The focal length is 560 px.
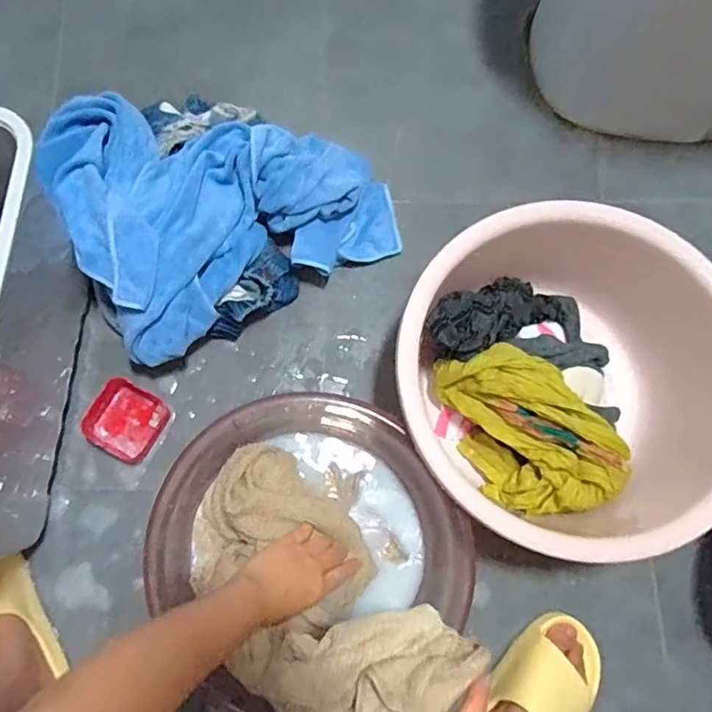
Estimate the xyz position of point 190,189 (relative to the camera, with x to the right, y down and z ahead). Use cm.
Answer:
(-20.7, -20.7, 68.8)

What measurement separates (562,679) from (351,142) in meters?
0.733

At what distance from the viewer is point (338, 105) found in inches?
33.19

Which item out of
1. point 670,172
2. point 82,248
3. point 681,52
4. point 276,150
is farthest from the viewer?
point 670,172

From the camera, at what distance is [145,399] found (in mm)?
707

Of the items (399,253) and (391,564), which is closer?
(391,564)

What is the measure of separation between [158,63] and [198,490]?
64.6 centimetres

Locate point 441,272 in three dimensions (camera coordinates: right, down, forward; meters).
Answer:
(0.091, -0.091, 0.632)

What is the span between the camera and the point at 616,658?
0.689 meters

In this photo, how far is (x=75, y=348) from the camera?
2.302 feet

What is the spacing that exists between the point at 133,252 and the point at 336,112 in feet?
1.292

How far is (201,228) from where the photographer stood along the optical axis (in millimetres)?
677

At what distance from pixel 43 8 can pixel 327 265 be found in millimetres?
595

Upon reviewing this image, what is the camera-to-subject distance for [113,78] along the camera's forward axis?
2.688 ft

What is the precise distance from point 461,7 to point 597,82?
25.4cm

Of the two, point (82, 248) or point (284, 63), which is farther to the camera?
point (284, 63)

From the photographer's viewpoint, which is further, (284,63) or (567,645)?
(284,63)

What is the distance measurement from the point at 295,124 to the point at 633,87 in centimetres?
46.2

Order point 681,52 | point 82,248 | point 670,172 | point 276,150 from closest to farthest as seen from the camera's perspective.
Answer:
point 82,248 < point 276,150 < point 681,52 < point 670,172

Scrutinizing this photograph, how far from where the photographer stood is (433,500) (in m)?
0.625

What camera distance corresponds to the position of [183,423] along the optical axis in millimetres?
705

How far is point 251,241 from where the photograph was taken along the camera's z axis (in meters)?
0.730

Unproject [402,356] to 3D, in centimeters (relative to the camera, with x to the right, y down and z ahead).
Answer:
(4.8, 0.2, 60.9)
